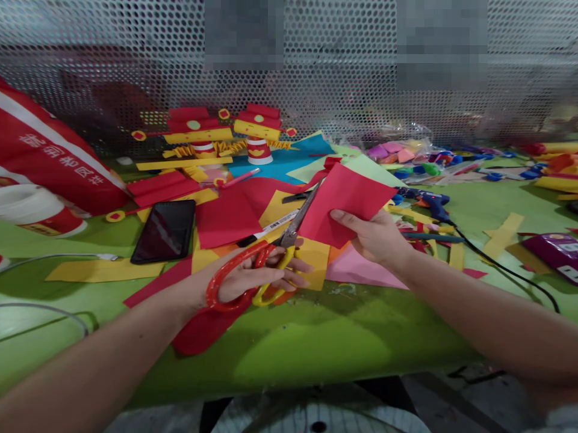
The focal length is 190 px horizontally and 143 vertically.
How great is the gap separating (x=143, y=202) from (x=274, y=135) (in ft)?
1.124

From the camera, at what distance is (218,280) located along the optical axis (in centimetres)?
16.1

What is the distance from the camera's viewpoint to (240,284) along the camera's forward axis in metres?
0.168

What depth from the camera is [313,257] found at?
283mm

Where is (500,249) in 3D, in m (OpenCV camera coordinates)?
(0.352, 0.073, 0.314)

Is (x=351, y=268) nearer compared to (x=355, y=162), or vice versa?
(x=351, y=268)

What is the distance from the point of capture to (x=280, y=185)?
430 mm

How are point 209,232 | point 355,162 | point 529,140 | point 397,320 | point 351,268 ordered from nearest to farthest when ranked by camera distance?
point 397,320 → point 351,268 → point 209,232 → point 355,162 → point 529,140

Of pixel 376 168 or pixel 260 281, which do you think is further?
pixel 376 168

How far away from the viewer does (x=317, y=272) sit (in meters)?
0.254

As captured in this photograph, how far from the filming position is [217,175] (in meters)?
0.497

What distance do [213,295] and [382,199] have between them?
22.3 centimetres

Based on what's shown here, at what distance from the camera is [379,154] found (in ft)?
1.775

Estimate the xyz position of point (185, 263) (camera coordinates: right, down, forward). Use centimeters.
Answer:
(-15.5, 9.4, 28.3)

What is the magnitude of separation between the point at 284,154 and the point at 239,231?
0.363 meters

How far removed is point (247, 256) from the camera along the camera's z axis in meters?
0.171

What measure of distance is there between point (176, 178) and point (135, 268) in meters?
0.245

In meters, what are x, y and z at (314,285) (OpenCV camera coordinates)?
(0.033, 0.117, 0.237)

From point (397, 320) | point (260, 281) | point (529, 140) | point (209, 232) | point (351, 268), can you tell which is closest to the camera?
point (260, 281)

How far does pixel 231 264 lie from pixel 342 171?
17.2cm

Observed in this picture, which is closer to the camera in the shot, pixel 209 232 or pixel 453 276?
pixel 453 276

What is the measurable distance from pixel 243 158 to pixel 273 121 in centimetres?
15.6

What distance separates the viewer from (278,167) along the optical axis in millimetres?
503
